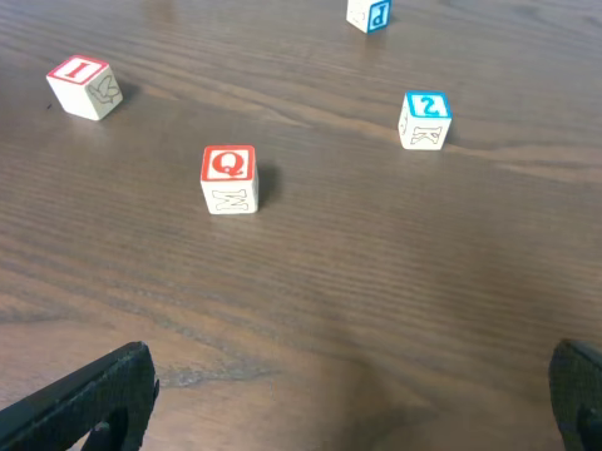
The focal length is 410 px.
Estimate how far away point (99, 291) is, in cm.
21.9
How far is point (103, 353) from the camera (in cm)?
20.0
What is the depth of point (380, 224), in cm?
26.2
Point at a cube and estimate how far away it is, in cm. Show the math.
Location: (80, 79)
Endpoints: (60, 102), (112, 73)
Size in pixels = sqrt((112 - 60)**2 + (102 - 73)**2) = 60 px
Physical size ~ 4.4 cm
Depth = focal length * physical size / size in pixels = 410 * 4.4 / 60 = 30.1 cm
